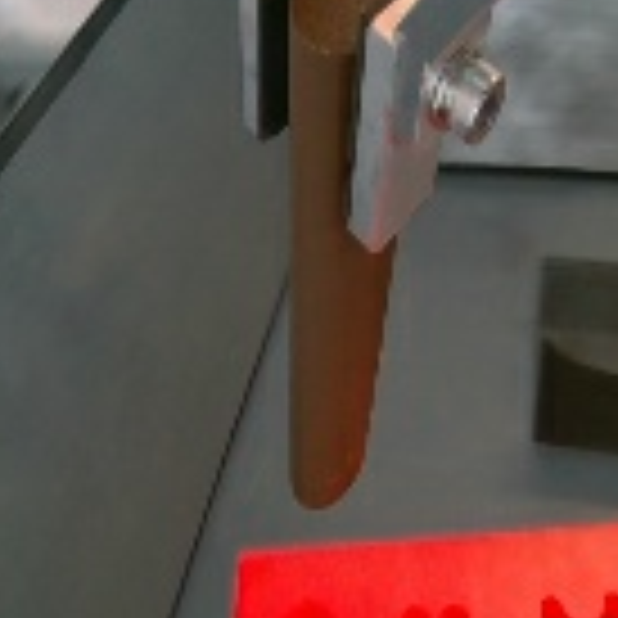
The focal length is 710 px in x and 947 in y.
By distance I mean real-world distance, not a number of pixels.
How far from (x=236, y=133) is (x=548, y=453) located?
1.056 feet

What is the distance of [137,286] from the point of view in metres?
0.497

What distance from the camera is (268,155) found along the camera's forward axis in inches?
24.97

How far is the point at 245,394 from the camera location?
1.759 ft

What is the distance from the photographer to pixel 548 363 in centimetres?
44.2

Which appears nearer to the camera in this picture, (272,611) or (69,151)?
(272,611)

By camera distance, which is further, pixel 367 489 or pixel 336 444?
pixel 367 489

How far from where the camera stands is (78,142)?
503mm

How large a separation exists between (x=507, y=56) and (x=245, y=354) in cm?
31.8

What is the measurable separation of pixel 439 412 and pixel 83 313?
252 millimetres

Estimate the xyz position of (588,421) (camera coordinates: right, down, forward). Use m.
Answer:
(0.180, 0.054, 0.460)

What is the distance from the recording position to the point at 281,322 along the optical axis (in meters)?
0.581

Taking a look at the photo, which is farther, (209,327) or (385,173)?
(209,327)

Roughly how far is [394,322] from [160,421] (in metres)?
0.195

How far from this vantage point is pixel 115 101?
0.536m

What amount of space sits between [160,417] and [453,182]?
325mm

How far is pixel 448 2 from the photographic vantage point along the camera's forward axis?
0.103 meters

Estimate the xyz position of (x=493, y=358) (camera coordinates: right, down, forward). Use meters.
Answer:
(0.137, 0.028, 0.530)

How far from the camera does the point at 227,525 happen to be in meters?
0.479

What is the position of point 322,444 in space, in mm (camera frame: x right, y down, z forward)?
(4, 31, 215)

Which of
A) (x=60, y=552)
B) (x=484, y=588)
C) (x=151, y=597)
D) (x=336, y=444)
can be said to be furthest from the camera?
(x=151, y=597)

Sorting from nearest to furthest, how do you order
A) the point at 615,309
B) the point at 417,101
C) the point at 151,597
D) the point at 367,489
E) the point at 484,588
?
the point at 417,101
the point at 484,588
the point at 151,597
the point at 367,489
the point at 615,309

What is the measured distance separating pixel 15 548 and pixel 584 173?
0.508m
